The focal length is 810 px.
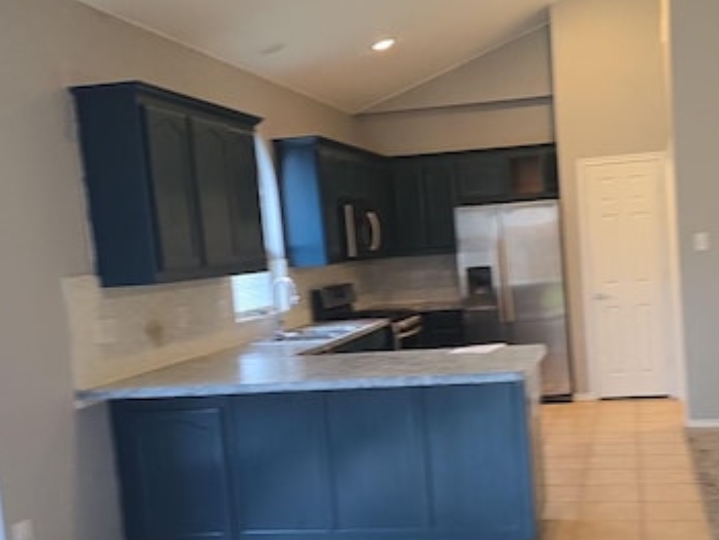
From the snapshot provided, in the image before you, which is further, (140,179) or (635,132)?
(635,132)

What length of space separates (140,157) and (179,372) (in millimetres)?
1040

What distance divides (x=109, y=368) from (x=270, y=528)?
1.04 metres

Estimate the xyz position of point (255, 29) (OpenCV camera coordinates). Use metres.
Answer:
(-0.57, -1.37, 4.80)

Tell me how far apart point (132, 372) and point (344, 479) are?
3.86 feet

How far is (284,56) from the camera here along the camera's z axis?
17.7 ft

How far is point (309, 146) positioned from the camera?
569 centimetres

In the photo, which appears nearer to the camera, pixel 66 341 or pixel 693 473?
pixel 66 341

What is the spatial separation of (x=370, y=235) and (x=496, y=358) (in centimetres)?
301

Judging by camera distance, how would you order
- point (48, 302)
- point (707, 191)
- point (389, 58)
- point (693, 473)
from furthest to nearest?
point (389, 58)
point (707, 191)
point (693, 473)
point (48, 302)

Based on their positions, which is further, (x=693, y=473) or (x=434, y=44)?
(x=434, y=44)

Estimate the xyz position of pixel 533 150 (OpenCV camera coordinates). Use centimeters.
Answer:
(149, -102, 685)

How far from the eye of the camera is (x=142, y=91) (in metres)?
3.75

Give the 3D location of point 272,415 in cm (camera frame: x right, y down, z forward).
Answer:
(-39, 67, 375)

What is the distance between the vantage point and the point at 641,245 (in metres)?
6.42

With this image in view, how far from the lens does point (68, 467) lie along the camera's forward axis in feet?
11.8

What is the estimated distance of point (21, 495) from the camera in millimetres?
3328

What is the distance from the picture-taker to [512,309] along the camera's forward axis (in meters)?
6.60

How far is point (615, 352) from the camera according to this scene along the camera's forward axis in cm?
653

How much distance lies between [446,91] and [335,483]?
4.45 meters

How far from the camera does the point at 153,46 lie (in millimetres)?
4410

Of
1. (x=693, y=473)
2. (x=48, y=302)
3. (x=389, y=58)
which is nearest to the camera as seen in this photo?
(x=48, y=302)

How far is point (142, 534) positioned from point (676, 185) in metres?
3.87
